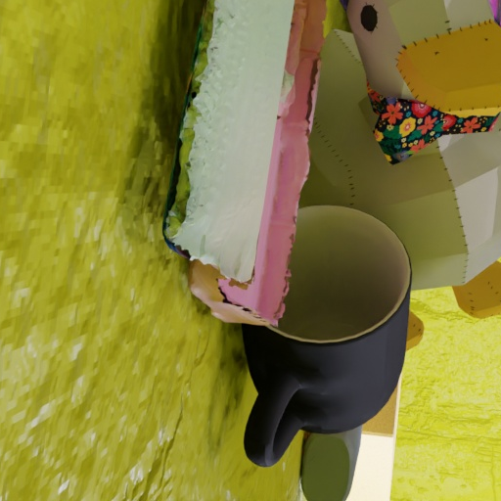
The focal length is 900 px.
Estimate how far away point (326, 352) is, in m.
0.409
